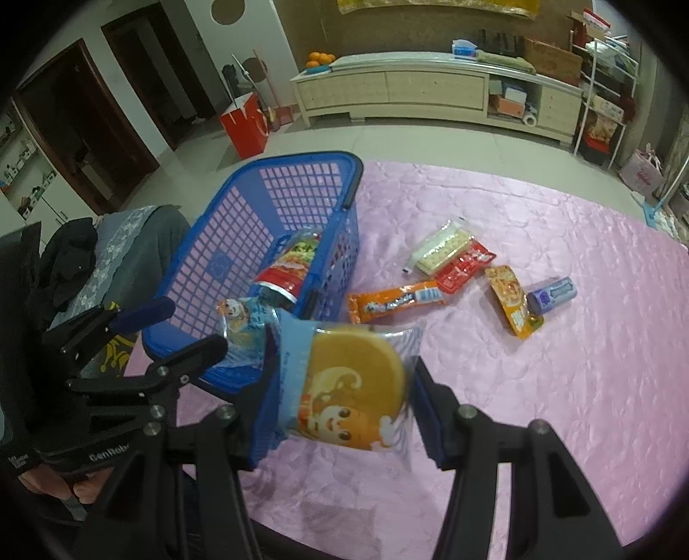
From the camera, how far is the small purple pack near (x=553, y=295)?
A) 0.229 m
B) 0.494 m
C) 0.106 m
A) 0.229 m
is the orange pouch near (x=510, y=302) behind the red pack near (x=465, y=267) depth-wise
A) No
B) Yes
A) No
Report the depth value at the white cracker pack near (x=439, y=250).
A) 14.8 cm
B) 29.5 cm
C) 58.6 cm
B) 29.5 cm
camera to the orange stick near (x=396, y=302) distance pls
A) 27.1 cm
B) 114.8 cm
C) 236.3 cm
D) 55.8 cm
A) 27.1 cm
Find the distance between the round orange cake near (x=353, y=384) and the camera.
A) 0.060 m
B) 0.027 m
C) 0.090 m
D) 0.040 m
C) 0.090 m
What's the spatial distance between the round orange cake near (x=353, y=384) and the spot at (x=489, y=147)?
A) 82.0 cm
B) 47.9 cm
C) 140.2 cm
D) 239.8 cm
C) 140.2 cm
